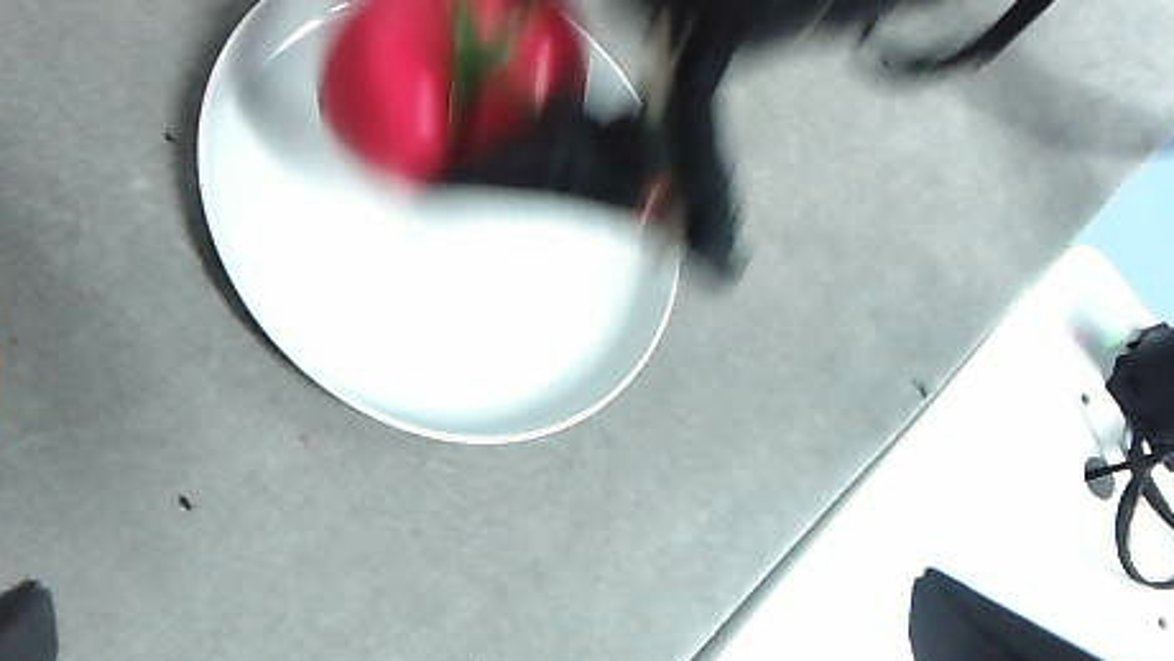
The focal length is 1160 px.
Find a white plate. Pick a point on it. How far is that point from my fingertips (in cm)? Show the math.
Where the fingertips would meet: pixel (495, 606), depth ≈ 12.3 cm
White plate: pixel (463, 315), depth ≈ 41.5 cm
Forward = object depth - fingertip depth = 41.5 - 12.3 = 29.2 cm
Right of the fingertips ≈ -0.9 cm
Down from the fingertips ≈ -3.4 cm
Total distance = √(forward² + right² + down²) = √(29.2² + (-0.9)² + (-3.4)²) = 29.4 cm
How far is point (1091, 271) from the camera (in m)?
0.578
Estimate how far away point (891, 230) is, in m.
0.527
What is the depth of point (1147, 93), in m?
0.644
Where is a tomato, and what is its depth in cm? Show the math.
Pixel: (447, 59)
Edge pixels: (329, 123), (559, 2)
Size in the image = √((559 - 329)² + (123 - 2)²) = 260 px
Physical size ≈ 7.1 cm
Depth = focal length × physical size / size in the image = 1160 × 7.1 / 260 = 31.7 cm
